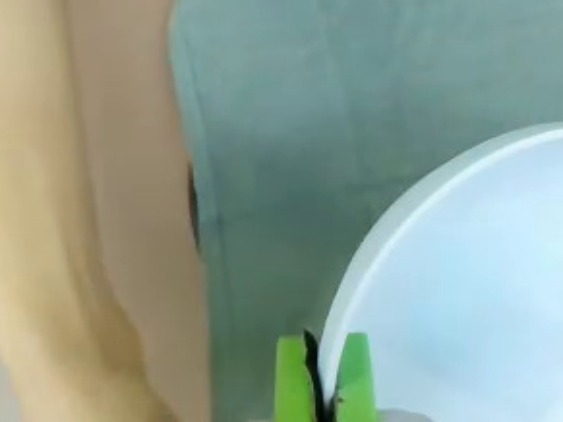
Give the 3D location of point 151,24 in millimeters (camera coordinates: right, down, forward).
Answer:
(-74, -106, 387)

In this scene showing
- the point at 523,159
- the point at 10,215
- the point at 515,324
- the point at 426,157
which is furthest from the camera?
the point at 426,157

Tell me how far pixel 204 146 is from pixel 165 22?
0.252ft

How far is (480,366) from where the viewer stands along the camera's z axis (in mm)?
173

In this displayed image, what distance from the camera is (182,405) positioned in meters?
0.41

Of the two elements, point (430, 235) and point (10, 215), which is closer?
point (430, 235)

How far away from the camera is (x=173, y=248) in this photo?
402 millimetres

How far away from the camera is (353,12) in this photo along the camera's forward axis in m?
0.36

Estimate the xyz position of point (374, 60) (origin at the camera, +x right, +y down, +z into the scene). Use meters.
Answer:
(0.050, -0.080, 0.369)

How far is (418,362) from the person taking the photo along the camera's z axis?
16.9cm

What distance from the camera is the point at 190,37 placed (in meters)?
0.37

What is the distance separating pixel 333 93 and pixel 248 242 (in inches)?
3.66

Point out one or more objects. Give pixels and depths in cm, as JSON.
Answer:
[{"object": "pale blue bowl", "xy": [556, 302], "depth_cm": 16.7}]

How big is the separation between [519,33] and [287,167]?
0.481 ft

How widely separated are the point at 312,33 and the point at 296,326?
6.30 inches

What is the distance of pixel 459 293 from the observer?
164 millimetres

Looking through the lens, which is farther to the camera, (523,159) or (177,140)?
(177,140)

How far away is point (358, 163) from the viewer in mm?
378
